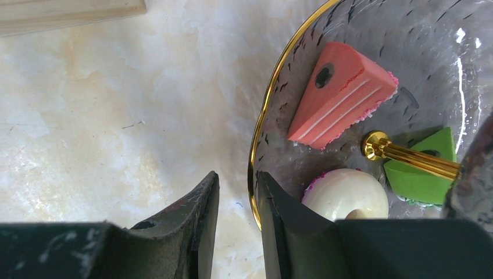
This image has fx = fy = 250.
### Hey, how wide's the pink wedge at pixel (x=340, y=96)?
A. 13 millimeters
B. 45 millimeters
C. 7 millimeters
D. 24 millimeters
B.

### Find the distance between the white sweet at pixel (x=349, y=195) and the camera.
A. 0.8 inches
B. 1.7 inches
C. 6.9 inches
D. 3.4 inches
C.

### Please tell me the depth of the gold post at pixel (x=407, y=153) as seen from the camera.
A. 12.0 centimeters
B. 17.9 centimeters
B.

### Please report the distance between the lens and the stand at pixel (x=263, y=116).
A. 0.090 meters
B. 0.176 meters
B.

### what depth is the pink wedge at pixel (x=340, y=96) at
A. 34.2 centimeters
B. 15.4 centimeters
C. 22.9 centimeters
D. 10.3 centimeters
B.

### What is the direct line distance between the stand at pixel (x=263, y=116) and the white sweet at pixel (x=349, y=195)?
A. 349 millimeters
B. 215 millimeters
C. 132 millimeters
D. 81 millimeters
D.

